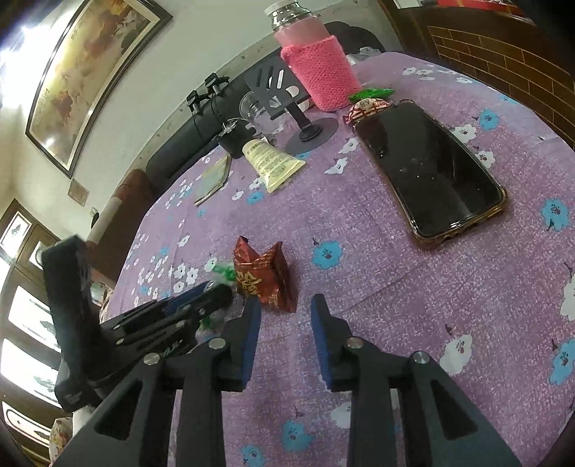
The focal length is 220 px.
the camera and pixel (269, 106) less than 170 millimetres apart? No.
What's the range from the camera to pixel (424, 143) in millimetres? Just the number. 136
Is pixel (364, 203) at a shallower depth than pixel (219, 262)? Yes.
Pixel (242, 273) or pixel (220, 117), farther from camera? pixel (220, 117)
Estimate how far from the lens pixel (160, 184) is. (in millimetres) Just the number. 1423
